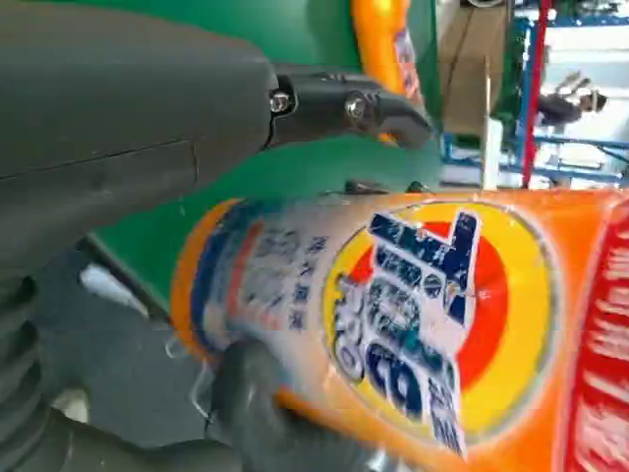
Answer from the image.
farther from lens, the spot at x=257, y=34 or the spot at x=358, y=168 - the spot at x=358, y=168
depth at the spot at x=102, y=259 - 333 mm
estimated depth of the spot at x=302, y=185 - 551 mm
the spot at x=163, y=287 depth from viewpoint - 381 mm
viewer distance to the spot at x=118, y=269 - 343 mm
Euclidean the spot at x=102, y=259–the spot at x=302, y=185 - 278 mm
